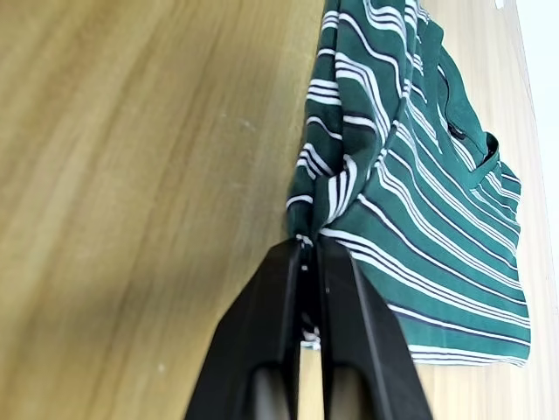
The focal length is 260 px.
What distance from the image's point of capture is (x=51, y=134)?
8.0 centimetres

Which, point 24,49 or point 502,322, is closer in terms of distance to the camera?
point 24,49

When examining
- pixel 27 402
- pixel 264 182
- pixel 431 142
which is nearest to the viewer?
pixel 27 402

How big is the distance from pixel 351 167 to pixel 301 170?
0.023 m

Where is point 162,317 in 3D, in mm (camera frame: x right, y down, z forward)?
(-41, 31, 91)

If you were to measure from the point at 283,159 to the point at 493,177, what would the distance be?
0.904 ft

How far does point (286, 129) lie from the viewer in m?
0.128

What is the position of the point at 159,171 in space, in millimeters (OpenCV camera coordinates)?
(-45, -19, 96)

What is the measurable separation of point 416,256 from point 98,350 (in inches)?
6.62

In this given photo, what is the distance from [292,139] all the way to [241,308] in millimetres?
90

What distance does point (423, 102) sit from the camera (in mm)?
201

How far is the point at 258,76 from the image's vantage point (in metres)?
0.124

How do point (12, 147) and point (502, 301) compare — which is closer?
point (12, 147)

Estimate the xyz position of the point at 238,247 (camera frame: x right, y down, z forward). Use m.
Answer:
(-0.018, 0.009, 0.107)

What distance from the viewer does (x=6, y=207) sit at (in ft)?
0.236

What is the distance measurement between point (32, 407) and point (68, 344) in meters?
0.018

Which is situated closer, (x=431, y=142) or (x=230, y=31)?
(x=230, y=31)

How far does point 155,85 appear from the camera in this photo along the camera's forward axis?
98mm

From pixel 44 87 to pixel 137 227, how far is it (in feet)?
0.164

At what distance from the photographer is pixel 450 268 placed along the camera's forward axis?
0.198 metres

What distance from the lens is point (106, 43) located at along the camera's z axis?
0.299 ft

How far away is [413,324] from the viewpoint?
164 mm

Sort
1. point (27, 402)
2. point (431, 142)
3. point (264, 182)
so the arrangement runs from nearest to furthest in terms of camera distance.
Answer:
point (27, 402) < point (264, 182) < point (431, 142)
